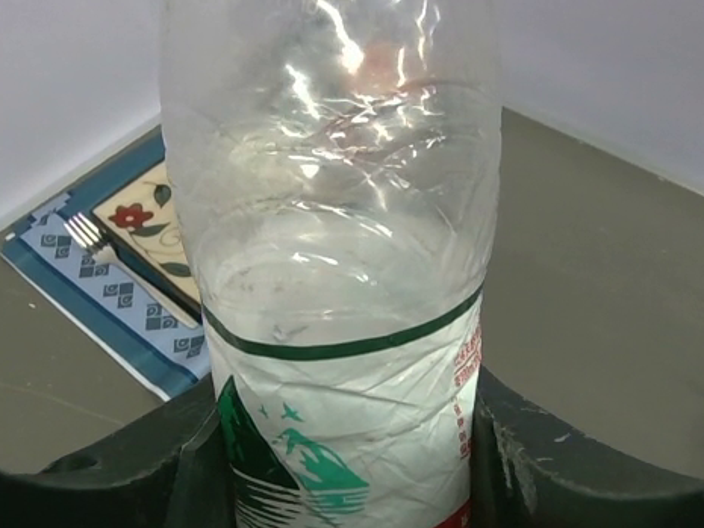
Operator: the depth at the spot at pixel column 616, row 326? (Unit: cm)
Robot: 54.5
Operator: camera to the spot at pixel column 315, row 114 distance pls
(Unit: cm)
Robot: 8.0
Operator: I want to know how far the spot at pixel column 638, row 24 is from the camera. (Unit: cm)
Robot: 62.6
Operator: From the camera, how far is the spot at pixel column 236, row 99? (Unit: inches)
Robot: 3.3
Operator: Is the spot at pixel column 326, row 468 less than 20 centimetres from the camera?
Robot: Yep.
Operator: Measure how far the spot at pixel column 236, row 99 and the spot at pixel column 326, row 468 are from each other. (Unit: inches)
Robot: 2.1
